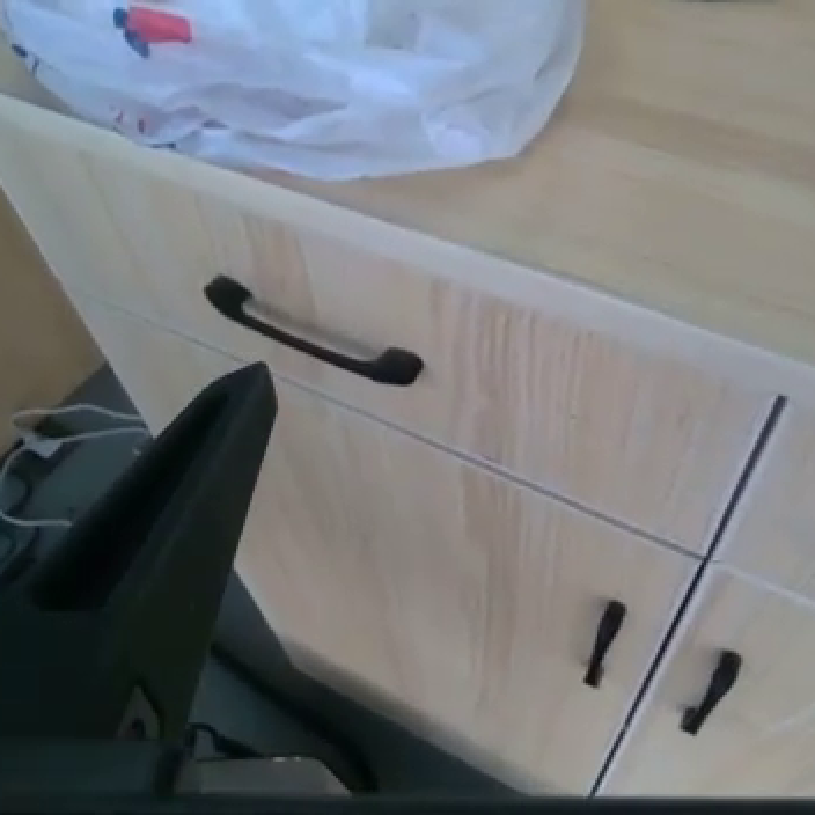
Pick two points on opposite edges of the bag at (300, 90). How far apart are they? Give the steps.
Actual span ≈ 21.2 cm
Edges: (47, 90), (566, 90)
Span in the image = 566 − 47 = 519 px
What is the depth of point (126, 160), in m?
0.337
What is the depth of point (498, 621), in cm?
59.2
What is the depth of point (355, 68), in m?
0.250
